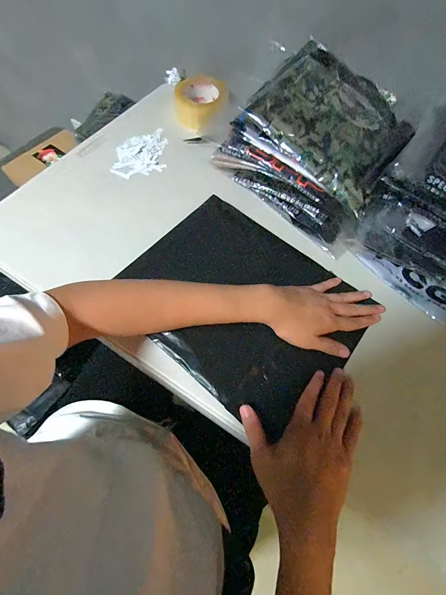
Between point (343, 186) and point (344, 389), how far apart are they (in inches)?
11.64

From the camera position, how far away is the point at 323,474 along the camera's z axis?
11.70 inches

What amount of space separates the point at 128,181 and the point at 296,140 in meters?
0.325

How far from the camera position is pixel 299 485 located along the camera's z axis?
0.976 ft

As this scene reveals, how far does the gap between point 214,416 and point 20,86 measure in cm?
159.0

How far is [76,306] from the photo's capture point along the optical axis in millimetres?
297

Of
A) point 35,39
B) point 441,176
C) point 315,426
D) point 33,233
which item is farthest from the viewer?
point 35,39

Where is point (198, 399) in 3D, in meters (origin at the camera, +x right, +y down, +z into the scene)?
(-0.033, 0.134, 0.359)

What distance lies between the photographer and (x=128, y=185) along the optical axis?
1.789 feet

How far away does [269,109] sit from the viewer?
1.377 ft

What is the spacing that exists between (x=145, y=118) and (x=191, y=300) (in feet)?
1.622

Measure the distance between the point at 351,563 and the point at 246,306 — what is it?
4.617ft

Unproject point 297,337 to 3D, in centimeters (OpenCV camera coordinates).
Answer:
(10.4, 5.6, 38.0)

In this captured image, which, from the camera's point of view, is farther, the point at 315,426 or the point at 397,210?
the point at 397,210

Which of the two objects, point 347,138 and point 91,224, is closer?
point 347,138

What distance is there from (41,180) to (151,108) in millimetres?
293

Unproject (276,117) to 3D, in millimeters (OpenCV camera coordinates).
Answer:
(82, -278, 421)

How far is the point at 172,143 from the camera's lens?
584 millimetres

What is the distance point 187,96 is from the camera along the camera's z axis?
615 millimetres

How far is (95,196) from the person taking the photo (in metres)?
0.541

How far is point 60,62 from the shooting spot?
1048mm

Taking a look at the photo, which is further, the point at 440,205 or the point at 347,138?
the point at 347,138

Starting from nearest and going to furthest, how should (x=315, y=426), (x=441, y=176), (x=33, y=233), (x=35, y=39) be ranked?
(x=315, y=426) → (x=441, y=176) → (x=33, y=233) → (x=35, y=39)
